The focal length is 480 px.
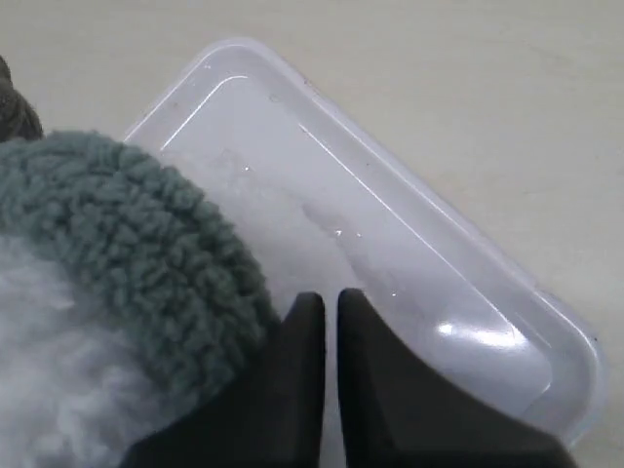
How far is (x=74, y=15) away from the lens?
31.6 centimetres

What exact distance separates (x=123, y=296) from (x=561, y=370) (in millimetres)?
201

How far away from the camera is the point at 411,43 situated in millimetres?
259

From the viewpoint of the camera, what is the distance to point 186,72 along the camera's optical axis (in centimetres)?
28.6

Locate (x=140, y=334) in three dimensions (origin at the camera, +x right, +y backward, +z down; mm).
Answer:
(-30, -85, 21)

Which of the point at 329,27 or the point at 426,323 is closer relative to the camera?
the point at 426,323

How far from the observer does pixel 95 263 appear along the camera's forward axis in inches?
3.41

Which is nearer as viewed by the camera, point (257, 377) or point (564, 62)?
point (257, 377)

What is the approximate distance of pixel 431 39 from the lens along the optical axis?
257mm

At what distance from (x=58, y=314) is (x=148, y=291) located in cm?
1.5

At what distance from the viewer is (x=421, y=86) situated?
0.25m

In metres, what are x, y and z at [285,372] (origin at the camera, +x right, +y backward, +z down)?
(-0.004, -0.078, 0.026)

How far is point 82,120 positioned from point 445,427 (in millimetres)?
300

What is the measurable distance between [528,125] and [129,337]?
216 mm

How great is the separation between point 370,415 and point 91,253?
0.06 m

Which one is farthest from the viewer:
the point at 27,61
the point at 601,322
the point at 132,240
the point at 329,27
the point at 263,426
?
the point at 27,61

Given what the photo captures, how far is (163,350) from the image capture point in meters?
0.09

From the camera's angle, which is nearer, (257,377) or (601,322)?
(257,377)

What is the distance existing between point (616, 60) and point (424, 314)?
0.502ft

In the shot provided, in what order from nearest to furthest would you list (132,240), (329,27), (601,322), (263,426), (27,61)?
(263,426) < (132,240) < (601,322) < (329,27) < (27,61)

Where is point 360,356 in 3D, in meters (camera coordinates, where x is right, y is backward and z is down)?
(0.009, -0.084, 0.025)

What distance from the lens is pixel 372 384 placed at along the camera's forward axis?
0.07m

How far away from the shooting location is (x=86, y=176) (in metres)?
0.10
